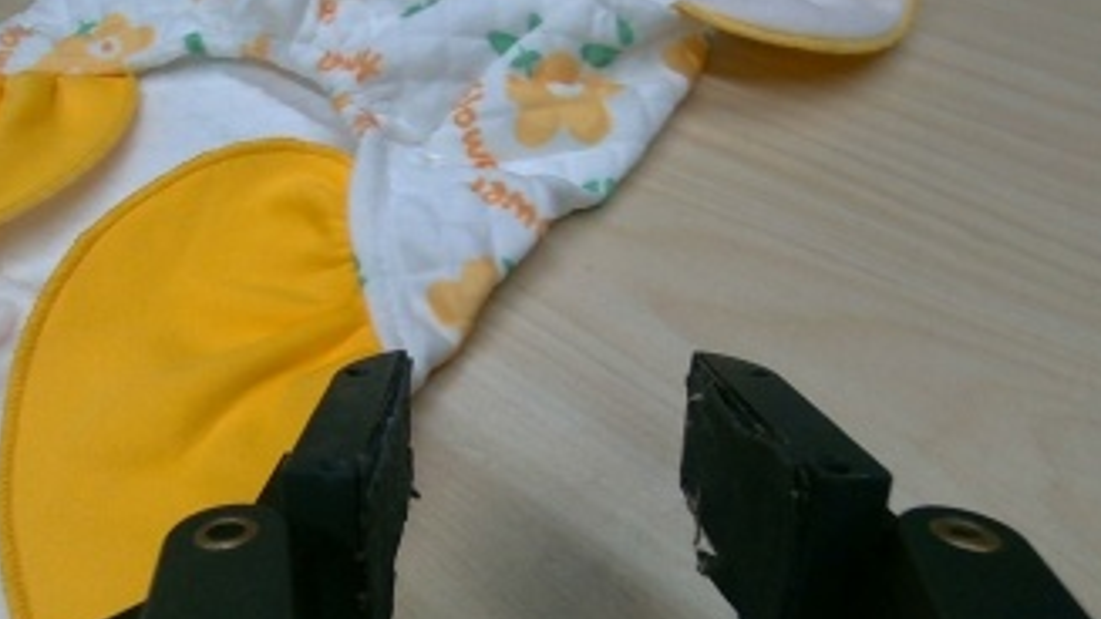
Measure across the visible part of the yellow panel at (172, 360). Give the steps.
True size: about 11.1 cm
Edges: (1, 567), (343, 156)
Size in the image = sqrt((343 - 1)^2 + (567 - 156)^2) = 535 px
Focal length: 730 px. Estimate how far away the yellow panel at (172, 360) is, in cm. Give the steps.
Distance from the camera = focal length * true size / size in the image = 730 * 11.1 / 535 = 15.1 cm
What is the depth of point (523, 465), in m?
0.141
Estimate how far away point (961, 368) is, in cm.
14.8
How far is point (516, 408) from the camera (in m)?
0.148
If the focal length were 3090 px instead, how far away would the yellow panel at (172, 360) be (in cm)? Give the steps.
Distance from the camera = focal length * true size / size in the image = 3090 * 11.1 / 535 = 64.1 cm
